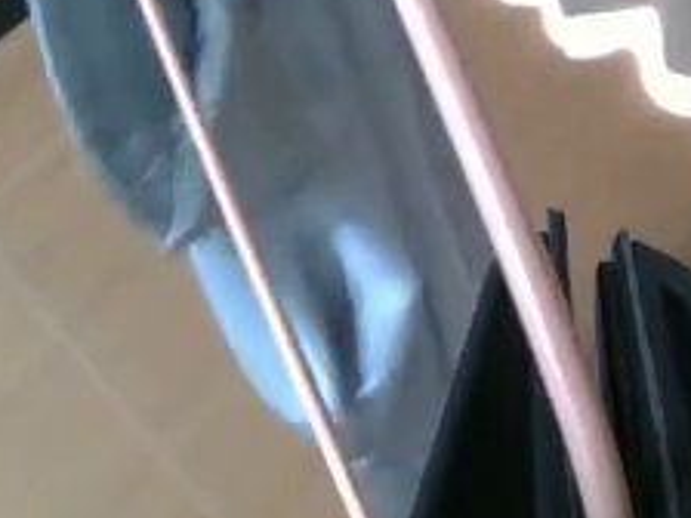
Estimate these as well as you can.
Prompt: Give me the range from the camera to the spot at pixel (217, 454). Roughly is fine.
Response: ~124 centimeters

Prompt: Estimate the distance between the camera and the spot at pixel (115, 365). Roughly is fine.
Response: ~135 centimeters

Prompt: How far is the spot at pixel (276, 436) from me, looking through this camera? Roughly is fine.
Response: ~122 centimeters

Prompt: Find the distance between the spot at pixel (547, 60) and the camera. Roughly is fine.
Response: ~132 centimeters

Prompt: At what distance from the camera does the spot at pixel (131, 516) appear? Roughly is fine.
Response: ~125 centimeters

